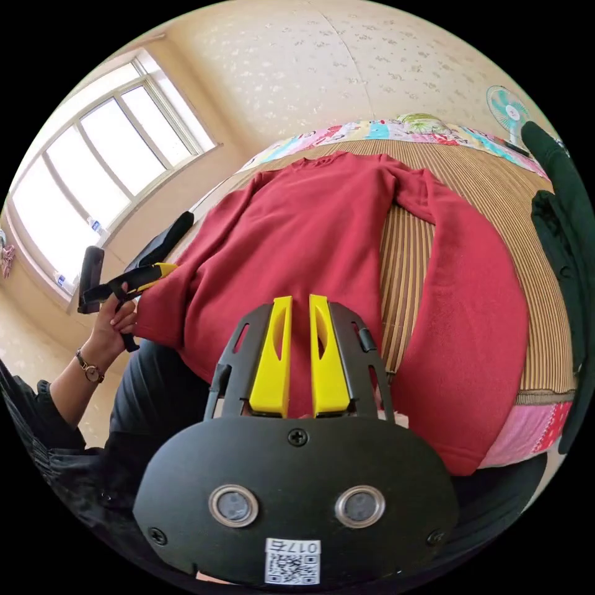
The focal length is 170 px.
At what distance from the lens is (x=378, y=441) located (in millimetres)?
41

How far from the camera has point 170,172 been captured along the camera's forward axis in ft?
3.672

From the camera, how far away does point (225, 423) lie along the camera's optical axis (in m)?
0.047

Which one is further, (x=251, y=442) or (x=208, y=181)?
(x=208, y=181)

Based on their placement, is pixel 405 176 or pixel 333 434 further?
pixel 405 176

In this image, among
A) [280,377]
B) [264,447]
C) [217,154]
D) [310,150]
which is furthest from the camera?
[217,154]

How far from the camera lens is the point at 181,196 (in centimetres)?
120.5

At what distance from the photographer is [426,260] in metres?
0.164

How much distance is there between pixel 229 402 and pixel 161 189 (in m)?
1.863

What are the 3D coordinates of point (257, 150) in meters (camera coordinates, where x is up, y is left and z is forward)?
(1.686, 0.430, 1.461)

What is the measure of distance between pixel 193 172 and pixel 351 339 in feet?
6.531

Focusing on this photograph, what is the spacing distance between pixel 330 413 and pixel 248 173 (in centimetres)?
112.0

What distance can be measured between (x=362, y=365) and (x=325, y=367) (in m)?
0.017

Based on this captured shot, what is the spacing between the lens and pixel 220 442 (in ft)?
0.134

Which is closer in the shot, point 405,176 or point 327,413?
point 327,413

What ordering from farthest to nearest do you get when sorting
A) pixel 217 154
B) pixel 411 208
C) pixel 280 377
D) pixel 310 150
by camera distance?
pixel 217 154 → pixel 310 150 → pixel 411 208 → pixel 280 377

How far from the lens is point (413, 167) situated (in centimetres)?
29.8

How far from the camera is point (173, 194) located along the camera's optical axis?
115.3 centimetres

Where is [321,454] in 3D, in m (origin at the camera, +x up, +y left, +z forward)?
(-0.044, -0.008, 0.039)

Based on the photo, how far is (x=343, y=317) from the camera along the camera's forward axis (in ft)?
0.323

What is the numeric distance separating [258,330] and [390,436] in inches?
3.03

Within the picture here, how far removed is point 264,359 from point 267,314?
3.2cm

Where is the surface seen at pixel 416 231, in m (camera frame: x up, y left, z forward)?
(0.099, -0.166, 0.194)
